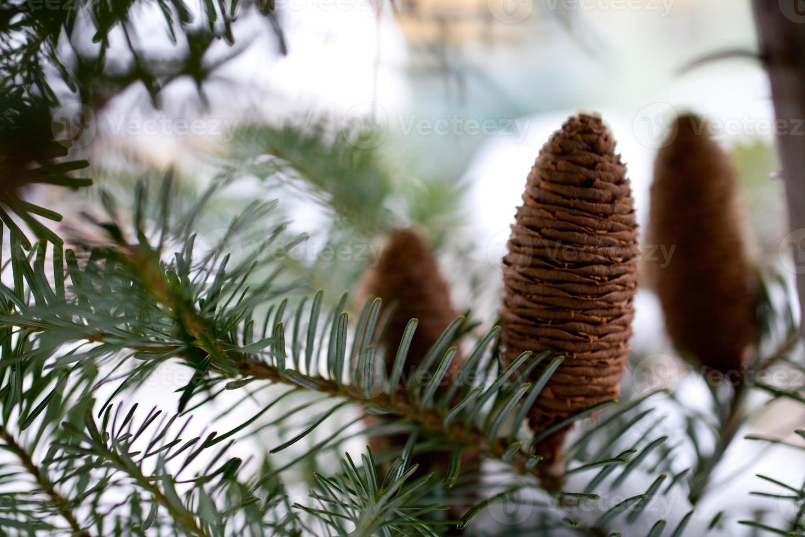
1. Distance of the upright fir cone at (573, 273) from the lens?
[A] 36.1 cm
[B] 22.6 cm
B
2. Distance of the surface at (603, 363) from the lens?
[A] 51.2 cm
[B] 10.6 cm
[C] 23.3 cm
C
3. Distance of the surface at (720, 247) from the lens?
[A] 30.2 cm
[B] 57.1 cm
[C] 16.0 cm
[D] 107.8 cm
A
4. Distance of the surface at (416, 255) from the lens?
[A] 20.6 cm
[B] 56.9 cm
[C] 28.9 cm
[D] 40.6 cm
C
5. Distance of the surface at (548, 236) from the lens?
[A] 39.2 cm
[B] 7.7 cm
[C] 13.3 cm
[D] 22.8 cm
D
